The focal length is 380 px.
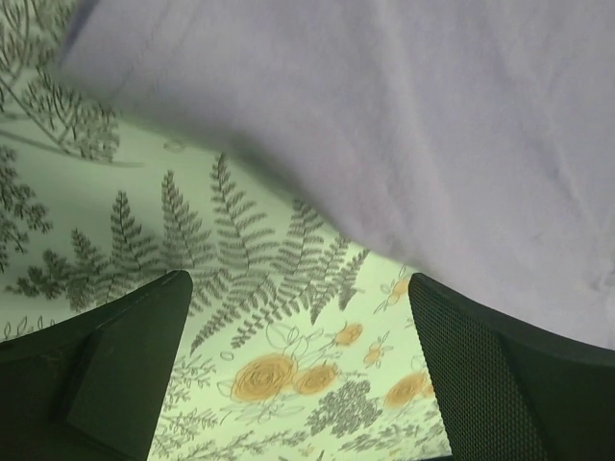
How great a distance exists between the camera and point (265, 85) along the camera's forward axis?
0.431 feet

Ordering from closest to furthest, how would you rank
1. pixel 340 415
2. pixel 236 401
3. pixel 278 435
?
1. pixel 236 401
2. pixel 278 435
3. pixel 340 415

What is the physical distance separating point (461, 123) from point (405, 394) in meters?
0.228

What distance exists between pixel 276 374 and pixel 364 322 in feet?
0.202

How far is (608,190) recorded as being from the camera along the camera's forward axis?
27.3 centimetres

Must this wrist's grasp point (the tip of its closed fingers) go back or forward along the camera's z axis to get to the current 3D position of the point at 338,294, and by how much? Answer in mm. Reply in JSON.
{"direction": "forward", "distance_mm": 58}

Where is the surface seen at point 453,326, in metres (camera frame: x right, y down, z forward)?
(0.043, 0.026, 0.105)

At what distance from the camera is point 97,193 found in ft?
0.417

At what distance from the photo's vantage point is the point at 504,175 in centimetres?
21.2

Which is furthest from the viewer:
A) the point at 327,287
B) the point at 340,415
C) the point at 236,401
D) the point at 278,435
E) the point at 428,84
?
the point at 340,415

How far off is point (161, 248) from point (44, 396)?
8.5cm

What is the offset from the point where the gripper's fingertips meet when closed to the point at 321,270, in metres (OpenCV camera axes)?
(0.012, 0.000, 0.042)

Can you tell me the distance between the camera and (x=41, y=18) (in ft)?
0.321

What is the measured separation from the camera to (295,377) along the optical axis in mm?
233

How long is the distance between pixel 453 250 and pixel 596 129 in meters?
0.114

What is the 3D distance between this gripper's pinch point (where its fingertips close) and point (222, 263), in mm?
36

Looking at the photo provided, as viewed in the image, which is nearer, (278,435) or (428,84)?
(428,84)

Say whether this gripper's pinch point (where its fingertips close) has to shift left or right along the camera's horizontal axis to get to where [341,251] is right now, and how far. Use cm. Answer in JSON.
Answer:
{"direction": "right", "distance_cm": 2.2}

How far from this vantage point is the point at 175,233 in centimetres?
14.7

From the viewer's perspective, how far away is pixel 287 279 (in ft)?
0.608

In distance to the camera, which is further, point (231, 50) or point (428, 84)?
point (428, 84)

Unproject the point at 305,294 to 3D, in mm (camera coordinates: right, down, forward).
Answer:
(3, 31, 196)

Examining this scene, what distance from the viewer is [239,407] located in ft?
0.738

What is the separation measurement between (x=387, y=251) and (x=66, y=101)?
15.9cm

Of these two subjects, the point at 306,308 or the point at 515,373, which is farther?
the point at 306,308

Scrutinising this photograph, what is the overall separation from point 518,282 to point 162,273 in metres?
0.263

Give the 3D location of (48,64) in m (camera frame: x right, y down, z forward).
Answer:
(-0.070, -0.047, 0.104)
